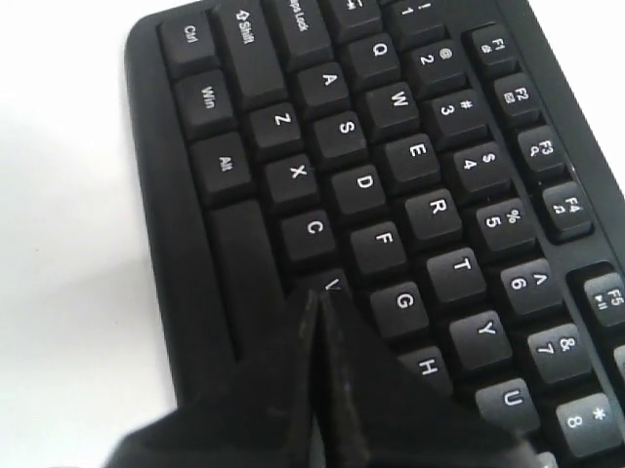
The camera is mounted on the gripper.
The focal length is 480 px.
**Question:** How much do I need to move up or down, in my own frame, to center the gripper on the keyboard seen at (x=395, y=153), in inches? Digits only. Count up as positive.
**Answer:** 1.5

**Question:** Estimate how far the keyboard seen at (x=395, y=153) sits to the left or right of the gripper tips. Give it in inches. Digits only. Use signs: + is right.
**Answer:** 1.0

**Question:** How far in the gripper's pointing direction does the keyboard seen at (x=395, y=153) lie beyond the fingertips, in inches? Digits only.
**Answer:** 1.9

